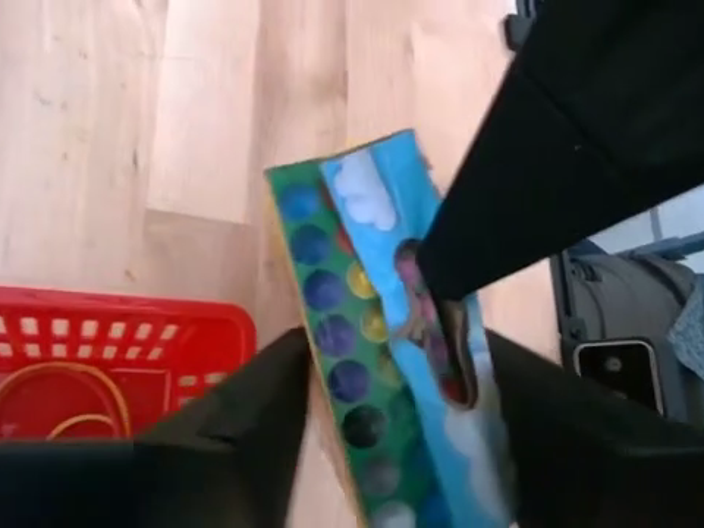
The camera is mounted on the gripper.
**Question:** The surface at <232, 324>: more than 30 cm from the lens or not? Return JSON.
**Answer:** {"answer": false}

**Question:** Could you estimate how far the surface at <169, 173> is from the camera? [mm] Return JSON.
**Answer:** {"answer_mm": 193}

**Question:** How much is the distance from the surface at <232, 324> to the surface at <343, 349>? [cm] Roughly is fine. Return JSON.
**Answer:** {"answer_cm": 5}

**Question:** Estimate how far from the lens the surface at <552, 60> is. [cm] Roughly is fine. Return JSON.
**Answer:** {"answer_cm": 6}

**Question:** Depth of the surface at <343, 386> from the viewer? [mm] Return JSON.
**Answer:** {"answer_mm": 95}

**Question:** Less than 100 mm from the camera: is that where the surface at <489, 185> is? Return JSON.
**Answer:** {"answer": true}

